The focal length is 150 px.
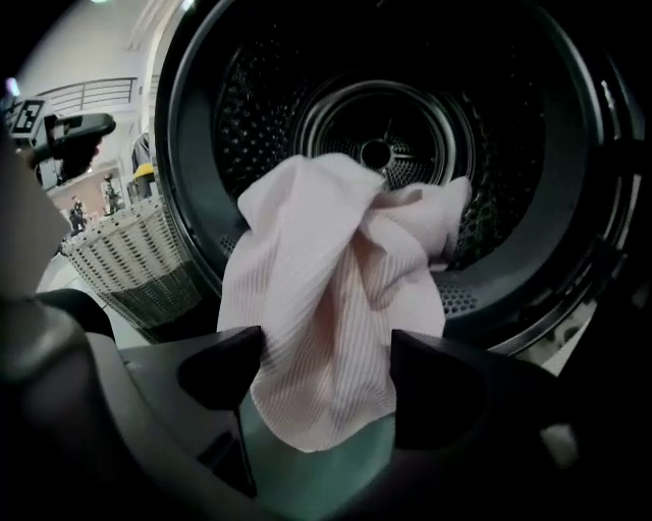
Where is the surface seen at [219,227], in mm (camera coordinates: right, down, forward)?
(-137, -38, 181)

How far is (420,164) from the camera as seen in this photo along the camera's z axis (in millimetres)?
351

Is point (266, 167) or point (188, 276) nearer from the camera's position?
point (188, 276)

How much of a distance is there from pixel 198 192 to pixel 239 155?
0.18 meters

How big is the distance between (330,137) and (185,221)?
444 millimetres

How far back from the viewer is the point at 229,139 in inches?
9.42

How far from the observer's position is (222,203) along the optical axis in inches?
7.52

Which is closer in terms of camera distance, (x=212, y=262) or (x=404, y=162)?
(x=212, y=262)

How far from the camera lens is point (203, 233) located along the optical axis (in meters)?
0.17

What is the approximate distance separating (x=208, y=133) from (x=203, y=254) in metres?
0.17

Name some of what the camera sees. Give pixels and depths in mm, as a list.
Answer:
- drum (387, 133): 348 mm

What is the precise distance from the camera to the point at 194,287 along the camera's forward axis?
0.939 feet

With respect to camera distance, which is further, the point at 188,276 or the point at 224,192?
the point at 188,276

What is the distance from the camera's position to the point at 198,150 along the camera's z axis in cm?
14.6

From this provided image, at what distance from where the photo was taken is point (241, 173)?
29.6 cm

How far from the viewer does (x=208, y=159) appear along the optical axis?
0.541 feet

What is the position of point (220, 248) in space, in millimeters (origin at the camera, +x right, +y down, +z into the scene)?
(-128, -9, 173)

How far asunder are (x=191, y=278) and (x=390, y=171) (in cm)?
57.6
